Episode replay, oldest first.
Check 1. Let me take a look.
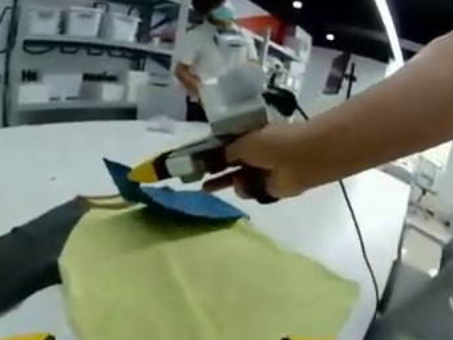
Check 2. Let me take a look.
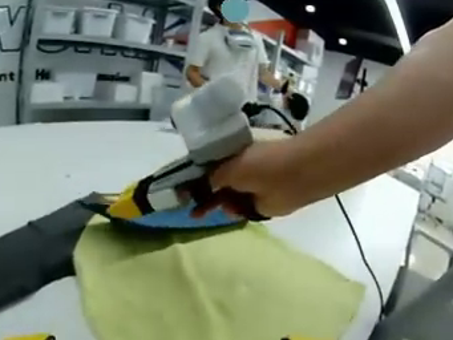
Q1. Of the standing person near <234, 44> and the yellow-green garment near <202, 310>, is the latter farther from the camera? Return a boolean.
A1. False

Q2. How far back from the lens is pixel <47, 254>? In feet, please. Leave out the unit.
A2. 0.9

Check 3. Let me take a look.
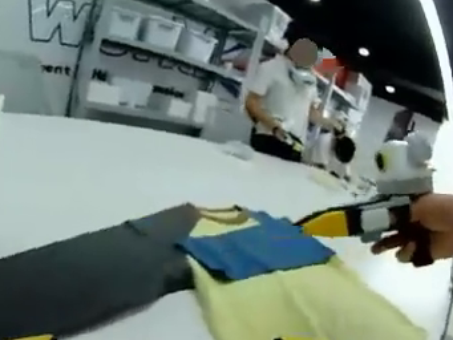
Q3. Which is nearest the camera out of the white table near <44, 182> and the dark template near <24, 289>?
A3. dark template

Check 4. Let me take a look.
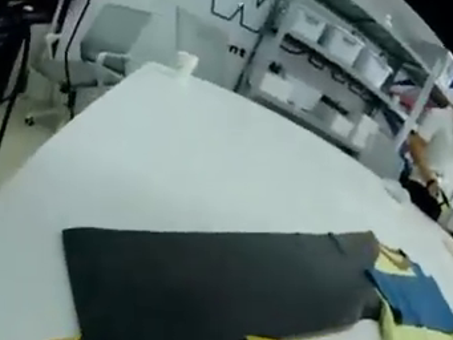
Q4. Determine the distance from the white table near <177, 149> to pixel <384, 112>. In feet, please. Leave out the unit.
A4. 10.6

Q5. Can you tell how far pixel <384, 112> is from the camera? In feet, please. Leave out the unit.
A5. 9.4

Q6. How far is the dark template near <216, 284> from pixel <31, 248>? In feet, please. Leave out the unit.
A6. 0.4

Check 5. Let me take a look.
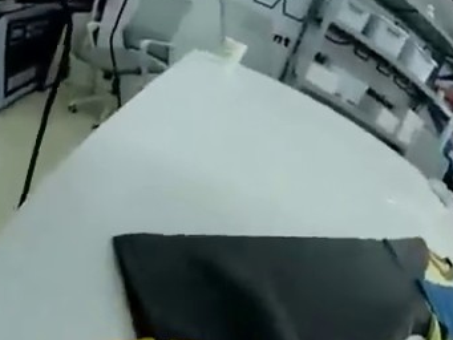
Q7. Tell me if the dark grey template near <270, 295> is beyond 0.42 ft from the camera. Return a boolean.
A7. True

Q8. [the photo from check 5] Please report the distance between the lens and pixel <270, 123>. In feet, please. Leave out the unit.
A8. 1.6

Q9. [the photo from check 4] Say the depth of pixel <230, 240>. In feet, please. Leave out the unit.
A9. 0.8

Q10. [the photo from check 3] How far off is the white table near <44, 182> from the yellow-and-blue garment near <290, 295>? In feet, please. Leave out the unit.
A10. 1.3

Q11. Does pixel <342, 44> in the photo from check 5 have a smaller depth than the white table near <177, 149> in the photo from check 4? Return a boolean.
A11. False

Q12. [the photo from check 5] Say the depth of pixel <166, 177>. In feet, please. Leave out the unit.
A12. 0.8

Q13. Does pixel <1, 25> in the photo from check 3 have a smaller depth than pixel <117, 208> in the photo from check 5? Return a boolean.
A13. False

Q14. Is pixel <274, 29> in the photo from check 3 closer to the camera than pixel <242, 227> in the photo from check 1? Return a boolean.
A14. False

